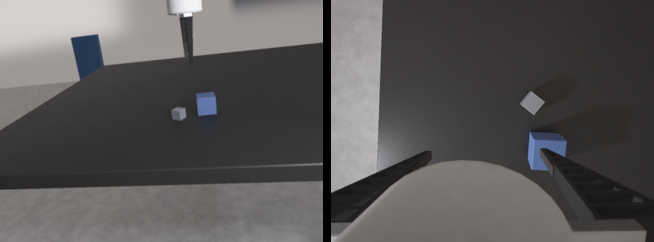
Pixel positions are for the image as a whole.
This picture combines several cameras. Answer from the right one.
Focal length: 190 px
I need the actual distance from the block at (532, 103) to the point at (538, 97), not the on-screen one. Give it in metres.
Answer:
0.010 m
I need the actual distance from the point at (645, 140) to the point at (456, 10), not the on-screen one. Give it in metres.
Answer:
0.316 m
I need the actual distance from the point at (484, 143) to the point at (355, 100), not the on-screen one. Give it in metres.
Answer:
1.229 m
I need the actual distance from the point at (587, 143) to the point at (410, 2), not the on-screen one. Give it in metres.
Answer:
0.313 m
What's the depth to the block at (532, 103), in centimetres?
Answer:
24.5 cm
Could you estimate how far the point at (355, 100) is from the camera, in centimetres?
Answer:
116.8 cm
